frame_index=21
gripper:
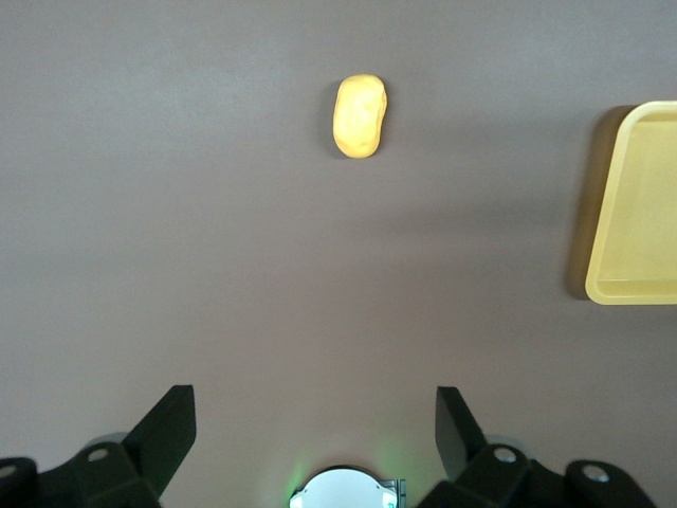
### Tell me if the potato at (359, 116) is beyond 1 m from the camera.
no

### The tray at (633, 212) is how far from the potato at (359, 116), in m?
about 0.382 m

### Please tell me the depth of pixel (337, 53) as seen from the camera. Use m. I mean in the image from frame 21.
about 0.472 m

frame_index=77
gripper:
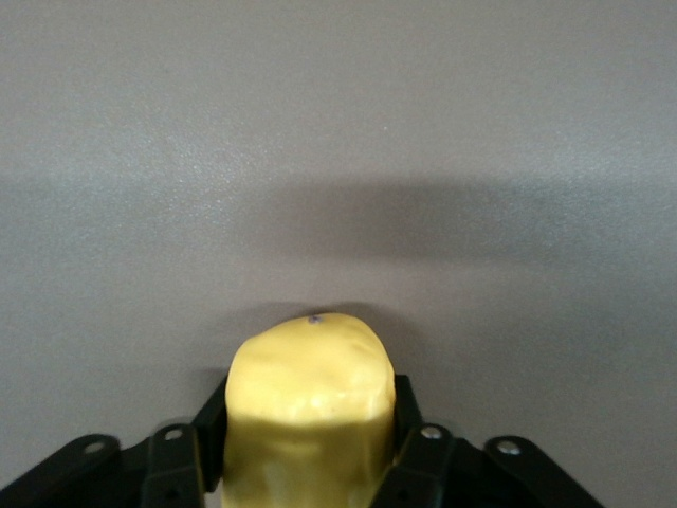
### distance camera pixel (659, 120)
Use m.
about 0.148 m

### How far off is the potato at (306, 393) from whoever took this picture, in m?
about 0.124 m

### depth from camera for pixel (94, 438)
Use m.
about 0.109 m

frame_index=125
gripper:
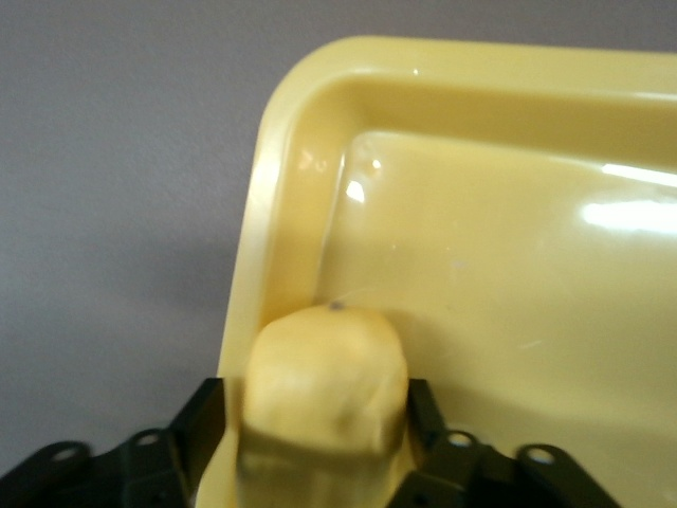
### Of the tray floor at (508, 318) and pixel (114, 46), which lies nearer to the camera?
the tray floor at (508, 318)

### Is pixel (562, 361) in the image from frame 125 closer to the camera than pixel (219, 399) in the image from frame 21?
yes

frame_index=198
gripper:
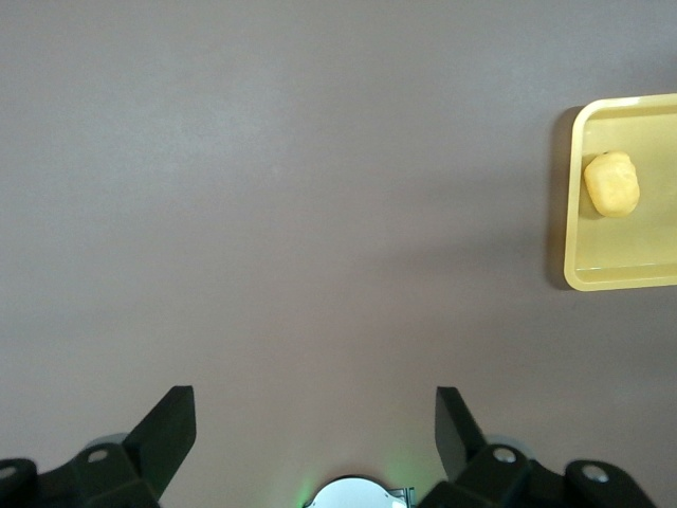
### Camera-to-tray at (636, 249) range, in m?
about 0.592 m

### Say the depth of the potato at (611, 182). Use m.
about 0.545 m

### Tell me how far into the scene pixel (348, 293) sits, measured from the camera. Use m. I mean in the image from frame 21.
about 0.574 m

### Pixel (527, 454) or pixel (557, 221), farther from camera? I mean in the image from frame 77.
pixel (557, 221)

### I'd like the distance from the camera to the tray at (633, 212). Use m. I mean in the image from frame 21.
about 0.528 m

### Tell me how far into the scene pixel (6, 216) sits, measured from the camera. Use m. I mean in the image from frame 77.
about 0.156 m

